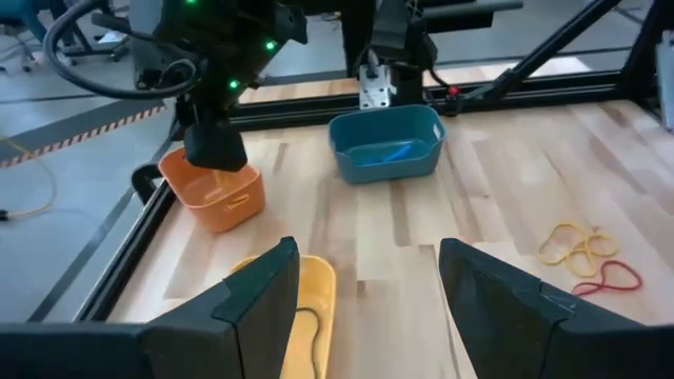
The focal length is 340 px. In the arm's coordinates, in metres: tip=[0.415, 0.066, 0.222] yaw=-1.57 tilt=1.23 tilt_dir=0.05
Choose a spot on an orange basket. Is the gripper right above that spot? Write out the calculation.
Orange basket: at (233, 206)
Spot straight below the gripper: below the picture
Offset right in the picture ≈ -0.166 m
Offset up in the picture ≈ 0.238 m
Picture right, in the arm's axes = (cos(yaw), sin(yaw)) = (cos(-1.57), sin(-1.57)) = (0.001, -1.000)
Picture up, in the arm's axes = (-sin(yaw), cos(yaw)) = (1.000, 0.001)
Move = offset right * picture right + offset up * picture up = -0.166 * (0.001, -1.000) + 0.238 * (1.000, 0.001) = (0.238, 0.166) m
New position = tip + move = (0.415, 0.066) + (0.238, 0.166) = (0.653, 0.232) m
Length of the move = sqrt(0.238^2 + 0.166^2) = 0.290 m
Lined up (within 0.02 m)? 0.290 >= 0.02, so no
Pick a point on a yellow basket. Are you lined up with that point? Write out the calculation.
Yellow basket: at (317, 272)
Spot straight below the gripper: below the picture
Offset right in the picture ≈ -0.055 m
Offset up in the picture ≈ 0.131 m
Picture right, in the arm's axes = (cos(yaw), sin(yaw)) = (cos(-1.57), sin(-1.57)) = (0.001, -1.000)
Picture up, in the arm's axes = (-sin(yaw), cos(yaw)) = (1.000, 0.001)
Move = offset right * picture right + offset up * picture up = -0.055 * (0.001, -1.000) + 0.131 * (1.000, 0.001) = (0.131, 0.055) m
New position = tip + move = (0.415, 0.066) + (0.131, 0.055) = (0.546, 0.121) m
Length of the move = sqrt(0.131^2 + 0.055^2) = 0.142 m
Lined up (within 0.02 m)? 0.142 >= 0.02, so no
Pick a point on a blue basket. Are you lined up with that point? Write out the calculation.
Blue basket: at (387, 140)
Spot straight below the gripper: below the picture
Offset right in the picture ≈ 0.035 m
Offset up in the picture ≈ 0.388 m
Picture right, in the arm's axes = (cos(yaw), sin(yaw)) = (cos(-1.57), sin(-1.57)) = (0.001, -1.000)
Picture up, in the arm's axes = (-sin(yaw), cos(yaw)) = (1.000, 0.001)
Move = offset right * picture right + offset up * picture up = 0.035 * (0.001, -1.000) + 0.388 * (1.000, 0.001) = (0.388, -0.035) m
New position = tip + move = (0.415, 0.066) + (0.388, -0.035) = (0.803, 0.031) m
Length of the move = sqrt(0.388^2 + (-0.035)^2) = 0.390 m
Lined up (within 0.02 m)? 0.390 >= 0.02, so no
